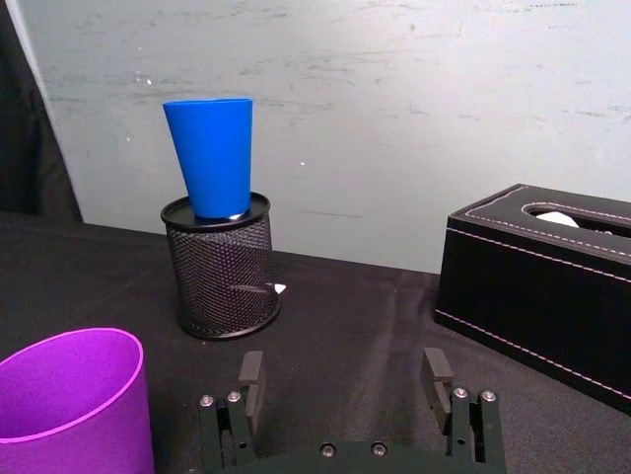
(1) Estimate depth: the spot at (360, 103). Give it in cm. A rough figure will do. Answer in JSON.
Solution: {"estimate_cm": 63}
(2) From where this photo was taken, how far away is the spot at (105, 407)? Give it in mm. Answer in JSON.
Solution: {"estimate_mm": 138}
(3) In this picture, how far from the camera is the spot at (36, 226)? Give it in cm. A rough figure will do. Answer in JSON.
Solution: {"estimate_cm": 55}
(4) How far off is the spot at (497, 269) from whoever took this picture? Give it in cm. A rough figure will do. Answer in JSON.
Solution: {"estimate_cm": 27}
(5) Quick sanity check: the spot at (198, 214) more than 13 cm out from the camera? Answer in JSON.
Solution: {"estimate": true}
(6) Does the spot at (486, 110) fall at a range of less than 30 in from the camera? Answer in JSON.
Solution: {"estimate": true}
